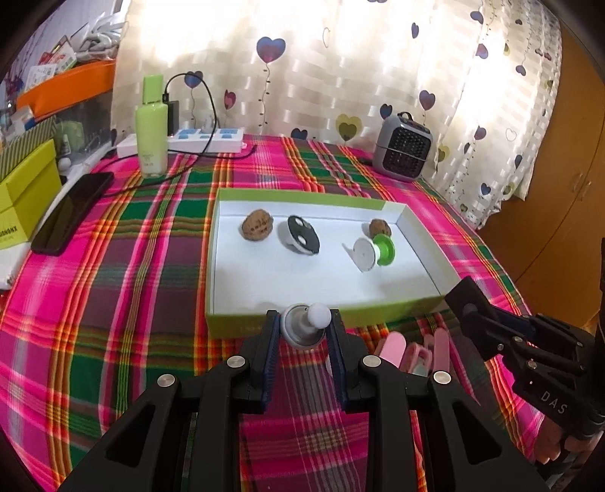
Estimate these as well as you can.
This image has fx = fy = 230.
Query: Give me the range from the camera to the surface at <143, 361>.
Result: 12.5 cm
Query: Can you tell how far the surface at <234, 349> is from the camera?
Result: 15.1 cm
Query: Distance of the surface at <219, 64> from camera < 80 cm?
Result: yes
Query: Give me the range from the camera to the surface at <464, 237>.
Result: 35.2 cm
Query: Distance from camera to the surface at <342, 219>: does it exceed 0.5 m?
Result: no
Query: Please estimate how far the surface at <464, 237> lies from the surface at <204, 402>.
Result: 44.9 cm
